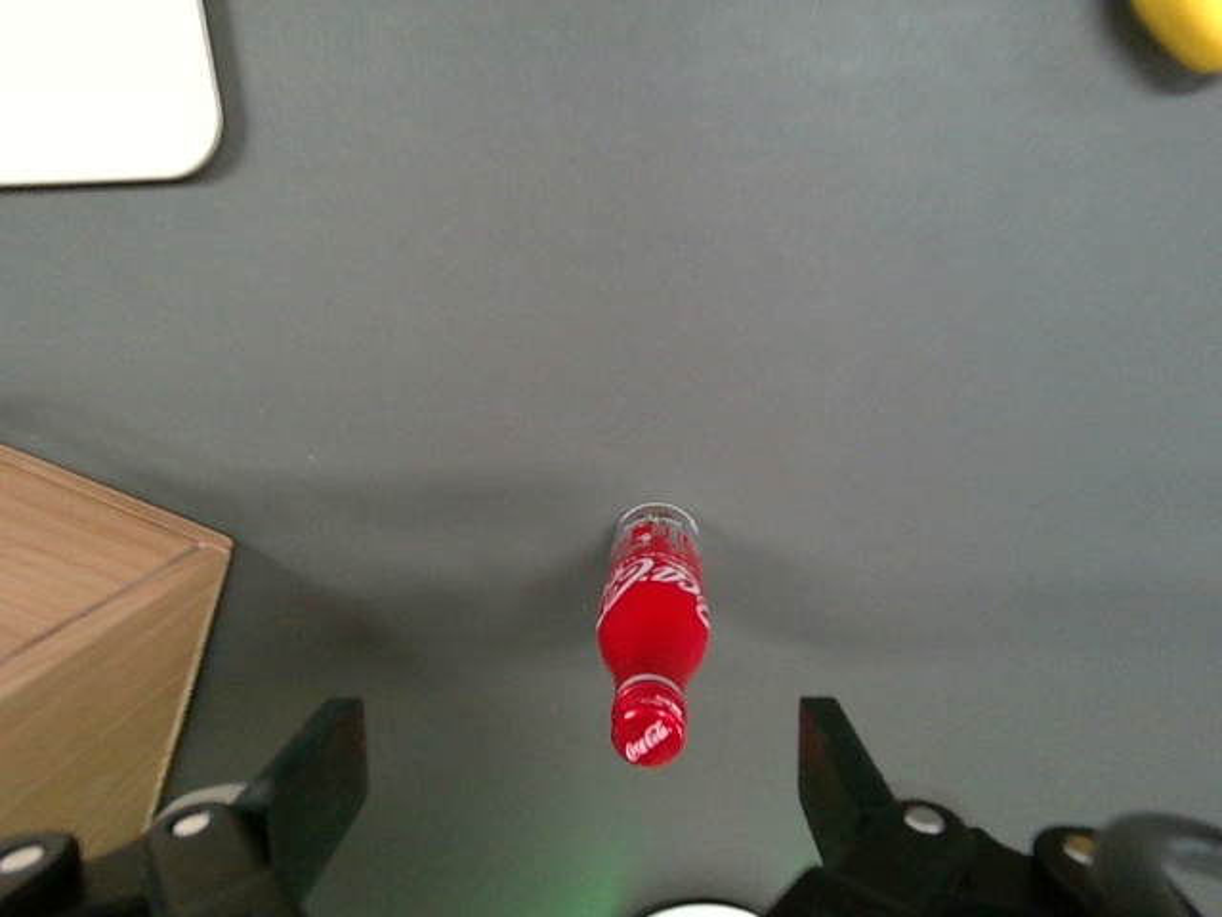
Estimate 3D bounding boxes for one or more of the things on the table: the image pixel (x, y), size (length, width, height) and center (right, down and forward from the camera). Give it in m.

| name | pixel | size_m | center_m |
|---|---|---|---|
| red Coca-Cola bottle | [653, 618] | [0.047, 0.035, 0.192] | [0.020, 0.065, 0.350] |

